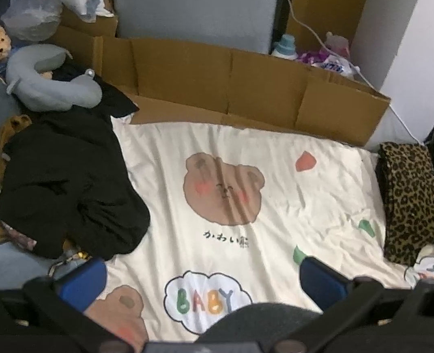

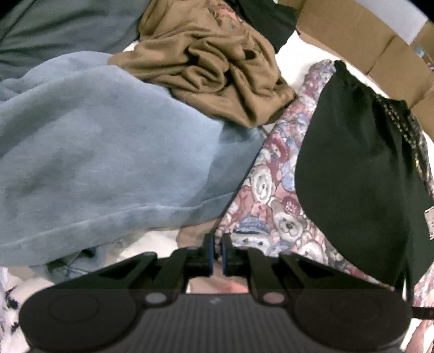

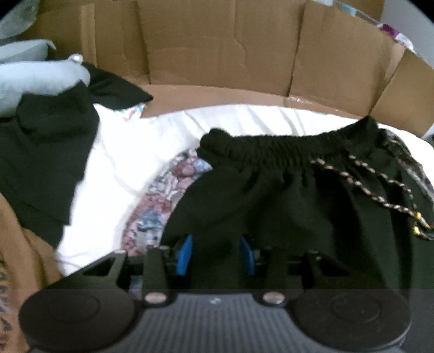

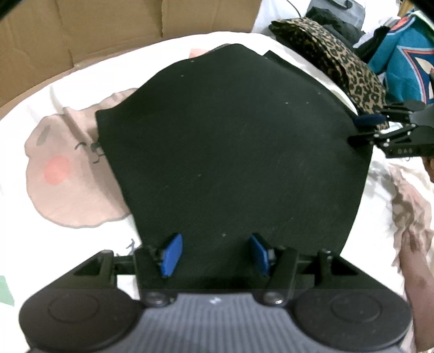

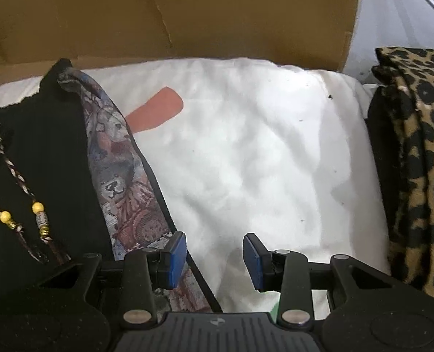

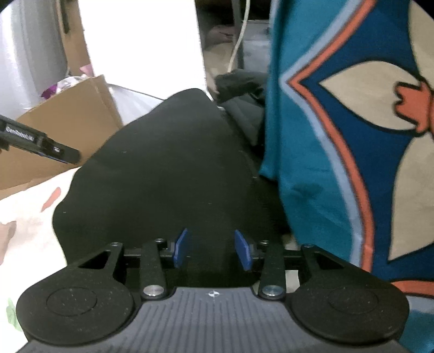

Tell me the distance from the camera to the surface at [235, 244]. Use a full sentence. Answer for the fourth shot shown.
The depth of the surface at [235, 244] is 5.8 in.
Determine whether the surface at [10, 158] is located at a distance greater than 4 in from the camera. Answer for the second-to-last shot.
Yes.
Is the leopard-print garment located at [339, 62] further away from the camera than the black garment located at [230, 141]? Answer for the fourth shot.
Yes.
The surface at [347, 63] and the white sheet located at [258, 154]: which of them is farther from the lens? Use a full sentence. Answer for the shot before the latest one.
Ranking the surface at [347, 63] and the white sheet located at [258, 154] by depth, the farther comes out as the surface at [347, 63].
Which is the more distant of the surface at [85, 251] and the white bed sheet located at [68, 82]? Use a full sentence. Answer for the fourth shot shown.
Comparing how far the surface at [85, 251] and the white bed sheet located at [68, 82] are from the camera, the farther is the white bed sheet located at [68, 82].
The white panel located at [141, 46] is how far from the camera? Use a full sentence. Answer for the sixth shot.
The distance between the lens and the white panel located at [141, 46] is 12.4 in.
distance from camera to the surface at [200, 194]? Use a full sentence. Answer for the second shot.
Along the camera's viewing axis, the surface at [200, 194] is 8.7 in out.
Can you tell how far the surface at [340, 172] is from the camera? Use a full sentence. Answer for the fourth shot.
Measured from the camera, the surface at [340, 172] is 7.6 in away.
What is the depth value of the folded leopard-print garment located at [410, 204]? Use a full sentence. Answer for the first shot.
The camera sees the folded leopard-print garment located at [410, 204] at a depth of 17.9 in.
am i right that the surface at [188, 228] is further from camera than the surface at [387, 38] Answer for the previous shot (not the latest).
No.
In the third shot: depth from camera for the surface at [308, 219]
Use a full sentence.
The z-distance from the camera to the surface at [308, 219] is 6.3 in.
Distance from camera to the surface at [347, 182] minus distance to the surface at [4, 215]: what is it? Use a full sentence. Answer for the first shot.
The surface at [347, 182] is farther from the camera than the surface at [4, 215] by 6.6 in.
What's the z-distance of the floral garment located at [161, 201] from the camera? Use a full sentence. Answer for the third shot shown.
The distance between the lens and the floral garment located at [161, 201] is 6.3 in.
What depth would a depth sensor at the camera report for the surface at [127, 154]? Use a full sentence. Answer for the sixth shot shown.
Seen from the camera, the surface at [127, 154] lies at a depth of 9.6 in.
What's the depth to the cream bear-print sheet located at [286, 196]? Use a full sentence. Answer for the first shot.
The depth of the cream bear-print sheet located at [286, 196] is 20.0 in.
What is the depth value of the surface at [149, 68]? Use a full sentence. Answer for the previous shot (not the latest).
The depth of the surface at [149, 68] is 12.5 in.
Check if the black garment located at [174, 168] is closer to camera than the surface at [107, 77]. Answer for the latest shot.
Yes.
